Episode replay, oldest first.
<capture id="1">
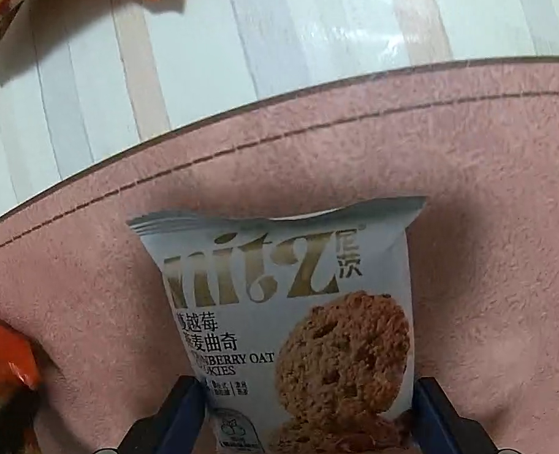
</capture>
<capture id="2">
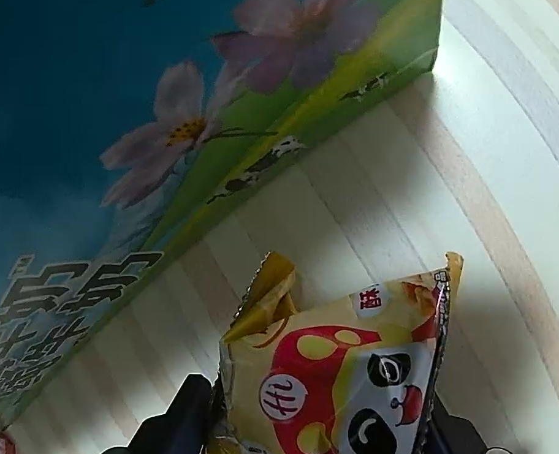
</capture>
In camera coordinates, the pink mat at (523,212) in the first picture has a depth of 0.09m.
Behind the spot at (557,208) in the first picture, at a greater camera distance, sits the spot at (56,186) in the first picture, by 0.02m.
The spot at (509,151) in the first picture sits 0.09m from the camera.
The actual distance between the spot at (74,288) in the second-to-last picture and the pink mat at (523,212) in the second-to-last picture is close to 0.15m.
